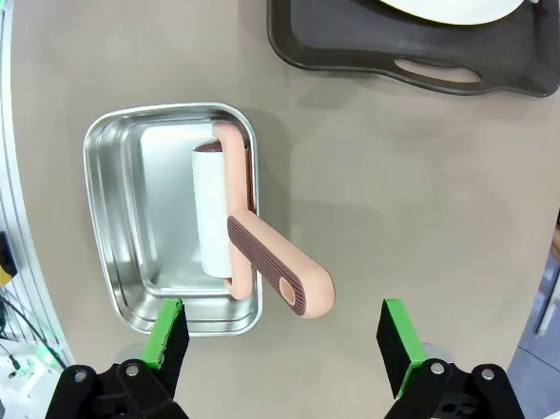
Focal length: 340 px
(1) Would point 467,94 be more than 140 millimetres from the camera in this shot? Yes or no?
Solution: yes
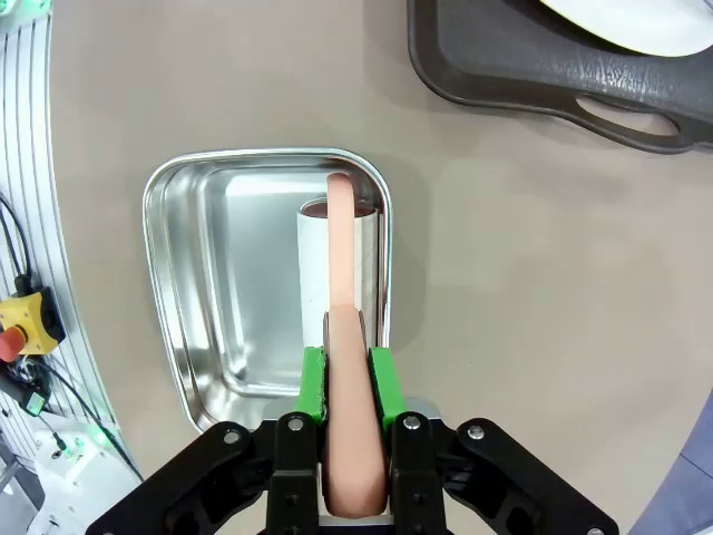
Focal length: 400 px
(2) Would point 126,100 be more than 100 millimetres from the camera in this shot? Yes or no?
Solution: yes
